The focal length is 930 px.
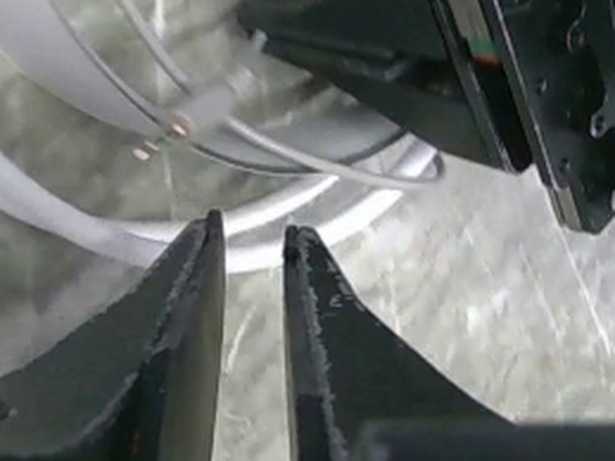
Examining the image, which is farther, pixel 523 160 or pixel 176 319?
pixel 523 160

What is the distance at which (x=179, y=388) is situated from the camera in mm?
95

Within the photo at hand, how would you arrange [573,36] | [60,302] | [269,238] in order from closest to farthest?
[573,36] < [60,302] < [269,238]

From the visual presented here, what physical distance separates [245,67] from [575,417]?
0.605 feet

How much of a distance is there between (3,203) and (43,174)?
15 millimetres

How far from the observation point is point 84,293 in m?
0.226

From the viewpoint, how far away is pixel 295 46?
22.7cm

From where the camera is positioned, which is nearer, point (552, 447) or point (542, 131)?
point (552, 447)

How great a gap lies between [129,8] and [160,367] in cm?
14.7

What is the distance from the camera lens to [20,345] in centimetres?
21.7

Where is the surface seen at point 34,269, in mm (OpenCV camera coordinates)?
(-64, 9, 219)

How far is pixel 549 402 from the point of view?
13.34 inches

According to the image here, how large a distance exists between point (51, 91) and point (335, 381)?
0.155 meters

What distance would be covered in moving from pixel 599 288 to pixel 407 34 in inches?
8.00

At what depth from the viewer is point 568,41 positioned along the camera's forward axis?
0.559 feet

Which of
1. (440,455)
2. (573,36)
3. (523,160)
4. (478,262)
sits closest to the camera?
(440,455)

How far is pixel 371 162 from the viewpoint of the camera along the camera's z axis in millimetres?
265

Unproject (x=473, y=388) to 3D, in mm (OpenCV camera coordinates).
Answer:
(54, 51, 313)

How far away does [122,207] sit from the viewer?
0.233m

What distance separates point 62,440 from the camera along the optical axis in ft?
0.216

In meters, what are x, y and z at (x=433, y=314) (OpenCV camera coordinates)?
(0.040, 0.026, 0.302)

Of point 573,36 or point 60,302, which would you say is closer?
point 573,36

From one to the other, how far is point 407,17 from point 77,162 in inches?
3.55
